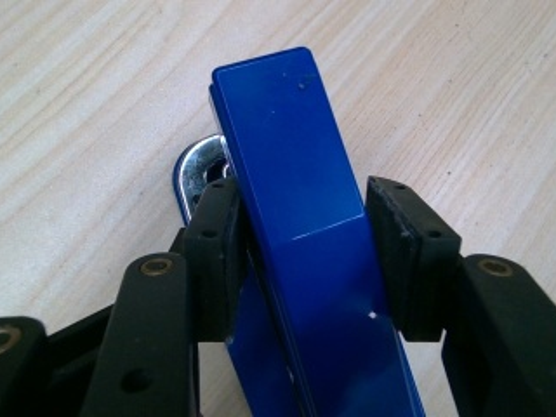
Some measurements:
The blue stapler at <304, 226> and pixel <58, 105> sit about 11.0 centimetres from each other.
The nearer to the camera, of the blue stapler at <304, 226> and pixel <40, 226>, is the blue stapler at <304, 226>.
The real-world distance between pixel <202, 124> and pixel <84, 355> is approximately 9.5 centimetres.
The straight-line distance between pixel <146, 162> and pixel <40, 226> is 4.1 centimetres.
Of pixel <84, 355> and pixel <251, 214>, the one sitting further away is pixel <251, 214>.
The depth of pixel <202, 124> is 14.2 centimetres.
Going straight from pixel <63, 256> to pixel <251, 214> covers 7.8 centimetres.
